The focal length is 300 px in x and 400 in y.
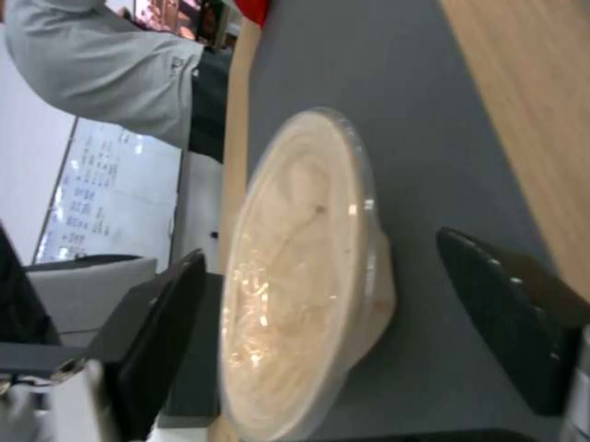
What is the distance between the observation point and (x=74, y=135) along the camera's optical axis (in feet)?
9.958

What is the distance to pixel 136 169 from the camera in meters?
3.284

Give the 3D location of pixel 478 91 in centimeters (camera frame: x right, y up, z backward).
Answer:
(9.5, 5.3, -15.5)

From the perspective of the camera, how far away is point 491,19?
0.501 ft

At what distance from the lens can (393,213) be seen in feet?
0.670

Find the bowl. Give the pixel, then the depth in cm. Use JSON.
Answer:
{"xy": [302, 277], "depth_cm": 23.3}

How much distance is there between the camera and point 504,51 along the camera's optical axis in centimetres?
14.5

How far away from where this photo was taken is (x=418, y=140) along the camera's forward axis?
191 mm

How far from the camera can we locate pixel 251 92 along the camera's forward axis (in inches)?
25.34

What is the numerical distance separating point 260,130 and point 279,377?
0.395 metres

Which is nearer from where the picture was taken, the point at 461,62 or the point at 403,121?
the point at 461,62

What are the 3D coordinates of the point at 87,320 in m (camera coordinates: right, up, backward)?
(-1.126, -0.378, -1.586)

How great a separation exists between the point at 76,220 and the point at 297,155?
133.35 inches

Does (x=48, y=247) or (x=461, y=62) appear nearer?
(x=461, y=62)

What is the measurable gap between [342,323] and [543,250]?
3.36 inches

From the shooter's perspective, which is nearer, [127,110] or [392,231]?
[392,231]

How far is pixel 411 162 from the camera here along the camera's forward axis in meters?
0.193

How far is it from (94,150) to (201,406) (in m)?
3.332
